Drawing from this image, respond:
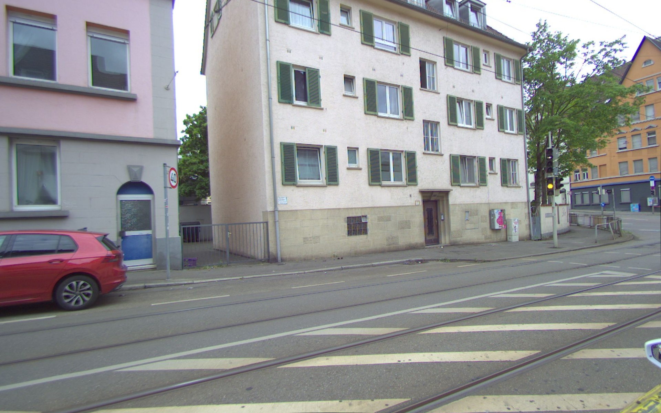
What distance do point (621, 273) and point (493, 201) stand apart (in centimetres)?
1080

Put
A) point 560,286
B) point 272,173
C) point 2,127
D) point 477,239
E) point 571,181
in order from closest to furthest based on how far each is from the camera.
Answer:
1. point 560,286
2. point 2,127
3. point 272,173
4. point 477,239
5. point 571,181

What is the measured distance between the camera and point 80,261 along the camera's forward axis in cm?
626

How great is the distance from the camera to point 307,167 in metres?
13.4

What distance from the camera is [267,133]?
39.9 feet

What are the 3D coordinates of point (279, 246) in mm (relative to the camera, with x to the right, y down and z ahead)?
(-1937, 1295, 12267)

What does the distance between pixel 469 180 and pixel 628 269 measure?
9.66 m

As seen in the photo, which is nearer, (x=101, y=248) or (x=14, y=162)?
(x=101, y=248)

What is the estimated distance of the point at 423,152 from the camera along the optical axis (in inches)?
637

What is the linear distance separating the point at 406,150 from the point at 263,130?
22.3ft

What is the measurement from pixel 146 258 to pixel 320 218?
6038 mm

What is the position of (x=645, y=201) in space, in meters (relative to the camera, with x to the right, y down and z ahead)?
(41.08, -0.90, 44.56)

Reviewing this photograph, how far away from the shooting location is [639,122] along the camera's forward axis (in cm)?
4477

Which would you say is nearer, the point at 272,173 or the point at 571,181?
the point at 272,173

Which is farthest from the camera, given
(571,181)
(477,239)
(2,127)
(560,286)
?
(571,181)

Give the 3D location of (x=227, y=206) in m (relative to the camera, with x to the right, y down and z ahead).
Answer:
(-5.29, -0.11, 16.92)

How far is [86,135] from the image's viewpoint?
9463 millimetres

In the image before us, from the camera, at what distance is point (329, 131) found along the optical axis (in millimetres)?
13557

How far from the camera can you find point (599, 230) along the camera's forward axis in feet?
71.7

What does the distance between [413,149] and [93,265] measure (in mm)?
13023

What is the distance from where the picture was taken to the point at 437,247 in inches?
577

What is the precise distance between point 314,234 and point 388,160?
16.1 feet

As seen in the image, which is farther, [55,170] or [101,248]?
[55,170]
